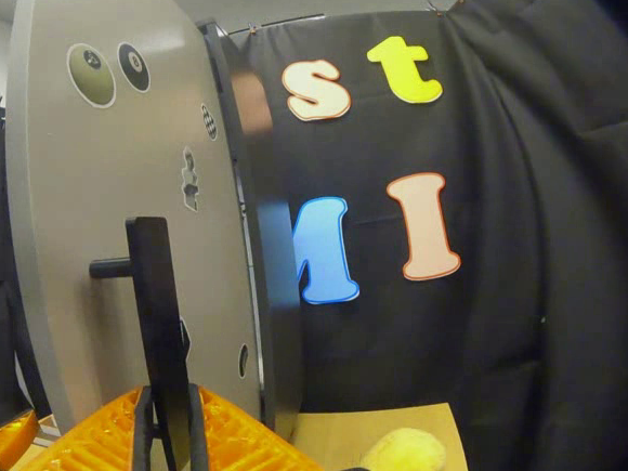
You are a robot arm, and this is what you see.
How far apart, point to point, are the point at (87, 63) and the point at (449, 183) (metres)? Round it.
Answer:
Close to 0.88 metres.
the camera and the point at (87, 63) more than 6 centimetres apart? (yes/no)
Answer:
Yes
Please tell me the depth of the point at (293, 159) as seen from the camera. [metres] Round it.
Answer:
The camera is 0.88 metres from the point at (293, 159).
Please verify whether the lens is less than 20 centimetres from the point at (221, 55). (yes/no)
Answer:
No
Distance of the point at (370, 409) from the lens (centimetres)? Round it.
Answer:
Depth: 83 centimetres.
